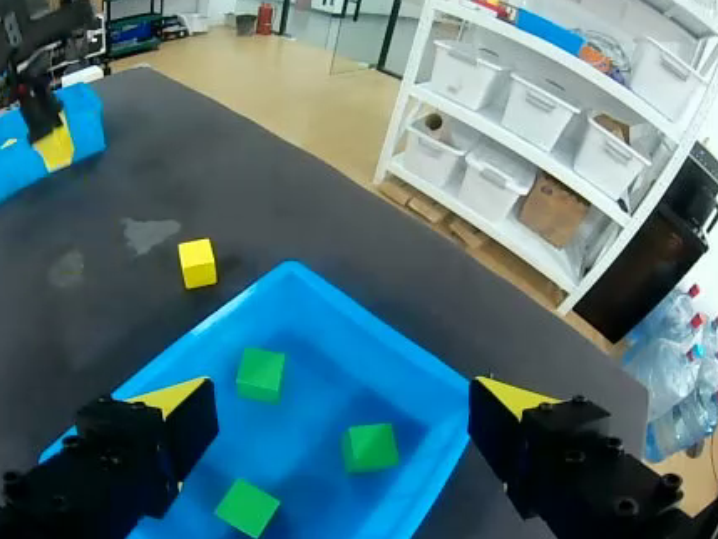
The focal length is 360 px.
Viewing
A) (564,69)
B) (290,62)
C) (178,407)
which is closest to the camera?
(178,407)

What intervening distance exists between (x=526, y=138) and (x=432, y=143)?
0.408 metres

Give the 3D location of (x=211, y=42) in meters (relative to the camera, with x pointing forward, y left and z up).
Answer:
(2.906, 1.539, 2.359)

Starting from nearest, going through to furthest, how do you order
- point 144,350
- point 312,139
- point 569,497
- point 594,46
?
point 569,497 < point 144,350 < point 594,46 < point 312,139

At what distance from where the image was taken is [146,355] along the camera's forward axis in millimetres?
248

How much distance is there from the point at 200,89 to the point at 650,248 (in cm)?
279.4

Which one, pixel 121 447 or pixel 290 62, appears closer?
pixel 121 447

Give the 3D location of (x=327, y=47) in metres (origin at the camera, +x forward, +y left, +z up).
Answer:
(3.071, 0.321, 2.243)

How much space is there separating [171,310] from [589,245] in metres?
1.730

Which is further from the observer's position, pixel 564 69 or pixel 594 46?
pixel 564 69

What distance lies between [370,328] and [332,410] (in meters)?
0.074

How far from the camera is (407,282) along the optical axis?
365 mm

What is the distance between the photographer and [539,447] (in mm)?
68

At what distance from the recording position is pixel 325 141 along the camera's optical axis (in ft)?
6.267

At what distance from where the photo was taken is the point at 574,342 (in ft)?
1.165

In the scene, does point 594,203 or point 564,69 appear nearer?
point 594,203

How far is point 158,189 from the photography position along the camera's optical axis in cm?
37.9

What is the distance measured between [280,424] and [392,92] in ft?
9.584

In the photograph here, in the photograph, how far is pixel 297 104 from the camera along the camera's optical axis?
2.155 meters

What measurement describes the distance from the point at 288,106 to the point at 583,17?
181.1 cm

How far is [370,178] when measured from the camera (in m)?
1.770

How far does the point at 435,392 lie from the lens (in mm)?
234

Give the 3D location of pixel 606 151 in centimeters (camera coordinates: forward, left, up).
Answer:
(100.3, -90.1, 42.3)
